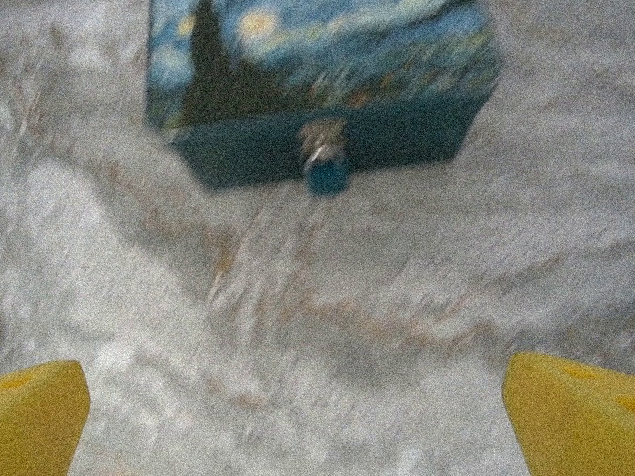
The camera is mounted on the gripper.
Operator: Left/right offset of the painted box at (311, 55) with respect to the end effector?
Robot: Right: 0.3 inches.
